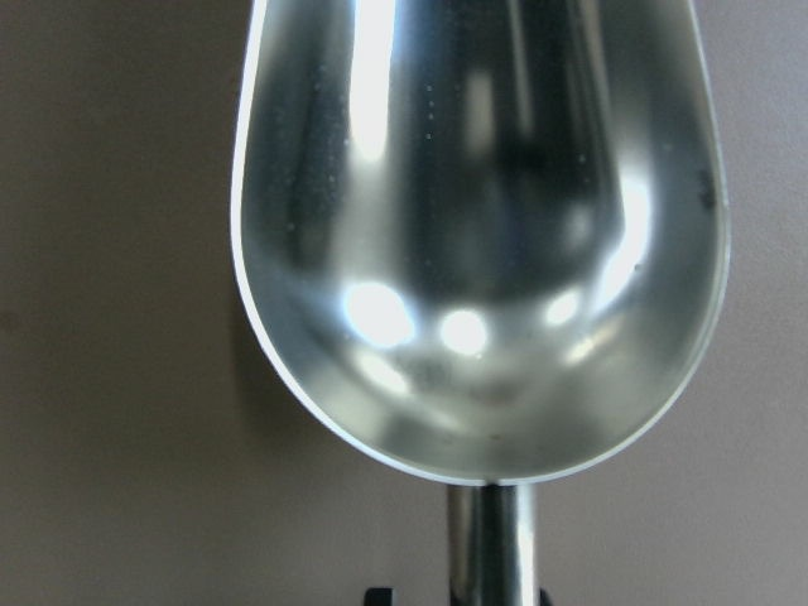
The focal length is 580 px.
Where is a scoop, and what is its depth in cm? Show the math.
Pixel: (481, 243)
Edge pixels: (244, 303), (718, 303)
Size in pixels = 718 - 244 = 474 px
Actual size ≈ 12.2 cm
Distance = focal length × actual size / size in pixels = 580 × 12.2 / 474 = 14.9 cm
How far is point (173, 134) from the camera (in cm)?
13.7
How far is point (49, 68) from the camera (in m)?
0.13
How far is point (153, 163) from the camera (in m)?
0.14
